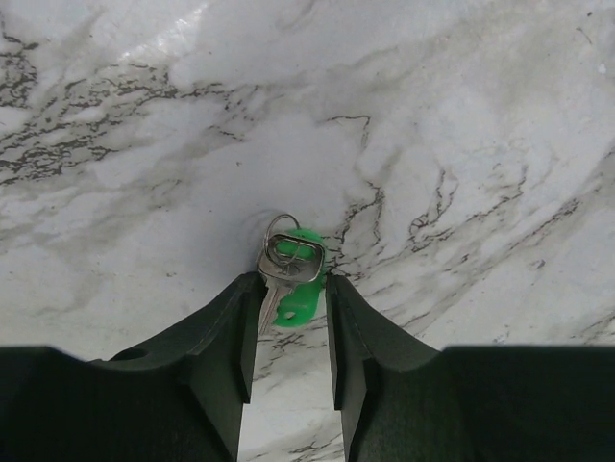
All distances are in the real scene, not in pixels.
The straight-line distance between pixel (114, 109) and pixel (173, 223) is 0.042 metres.
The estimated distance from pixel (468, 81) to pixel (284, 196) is 0.071 metres.
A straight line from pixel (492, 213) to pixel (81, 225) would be 0.154 metres long.
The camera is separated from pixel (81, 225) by 0.132 metres.
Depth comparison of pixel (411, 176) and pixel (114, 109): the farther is pixel (411, 176).
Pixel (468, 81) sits 0.120 metres from the camera.
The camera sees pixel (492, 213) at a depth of 0.148 metres.
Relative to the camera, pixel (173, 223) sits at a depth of 0.135 metres.
